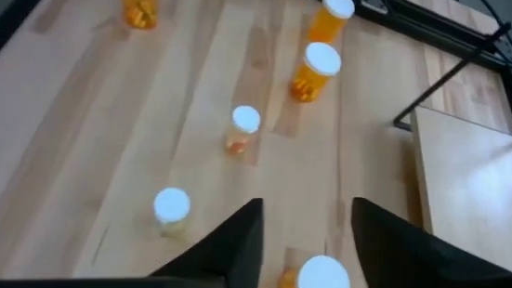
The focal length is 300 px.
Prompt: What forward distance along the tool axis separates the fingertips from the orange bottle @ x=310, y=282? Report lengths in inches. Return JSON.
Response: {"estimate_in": 3.6}

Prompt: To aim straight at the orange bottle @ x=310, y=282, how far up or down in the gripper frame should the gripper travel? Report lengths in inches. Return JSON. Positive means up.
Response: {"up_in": -4.6}

